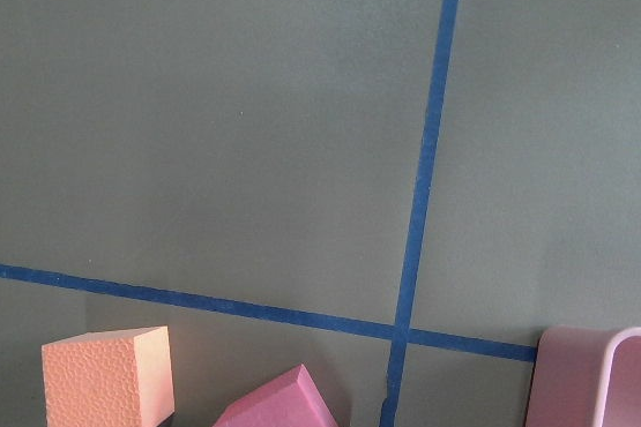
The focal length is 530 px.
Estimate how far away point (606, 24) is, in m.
0.349
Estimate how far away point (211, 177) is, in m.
0.377
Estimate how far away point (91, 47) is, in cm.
39.0
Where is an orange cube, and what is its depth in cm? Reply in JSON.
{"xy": [107, 383], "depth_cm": 31.9}
